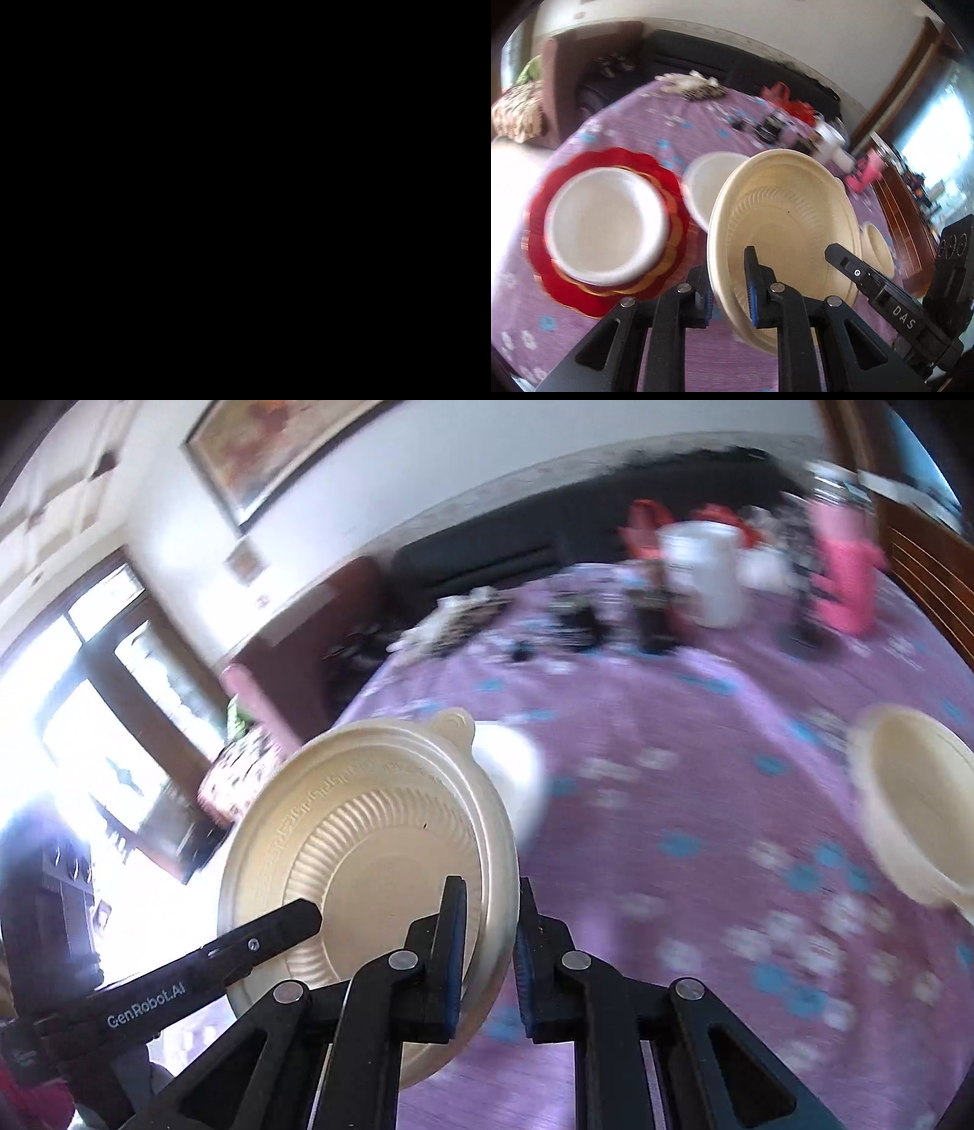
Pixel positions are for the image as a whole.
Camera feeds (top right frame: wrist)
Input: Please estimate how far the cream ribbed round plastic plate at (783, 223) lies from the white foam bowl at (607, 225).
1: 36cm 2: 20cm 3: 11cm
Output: 2: 20cm
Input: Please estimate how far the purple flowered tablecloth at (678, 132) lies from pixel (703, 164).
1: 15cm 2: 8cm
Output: 1: 15cm
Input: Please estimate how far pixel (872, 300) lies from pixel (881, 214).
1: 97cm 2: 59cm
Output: 2: 59cm
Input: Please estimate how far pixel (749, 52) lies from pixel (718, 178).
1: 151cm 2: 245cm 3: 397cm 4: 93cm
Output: 1: 151cm
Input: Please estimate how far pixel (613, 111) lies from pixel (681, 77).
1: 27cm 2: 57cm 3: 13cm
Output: 1: 27cm
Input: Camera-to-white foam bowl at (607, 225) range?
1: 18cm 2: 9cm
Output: 1: 18cm
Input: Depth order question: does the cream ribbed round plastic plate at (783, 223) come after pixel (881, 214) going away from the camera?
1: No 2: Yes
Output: 1: No
